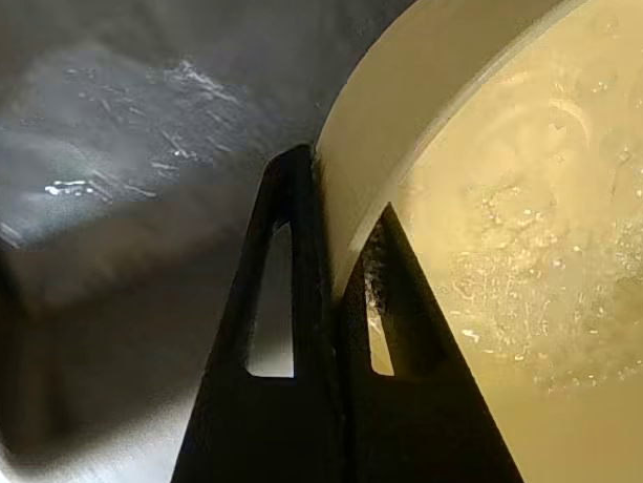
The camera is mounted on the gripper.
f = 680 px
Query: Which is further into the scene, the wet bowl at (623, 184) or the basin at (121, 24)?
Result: Farther: the basin
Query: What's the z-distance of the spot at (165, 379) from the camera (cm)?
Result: 30.3 centimetres from the camera.
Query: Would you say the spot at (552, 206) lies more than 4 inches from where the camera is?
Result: Yes.
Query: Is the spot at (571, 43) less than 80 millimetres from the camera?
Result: No.
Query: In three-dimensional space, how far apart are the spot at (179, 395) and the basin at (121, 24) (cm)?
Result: Approximately 28.8 centimetres.
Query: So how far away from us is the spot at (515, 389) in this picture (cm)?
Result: It's roughly 16.9 centimetres from the lens.
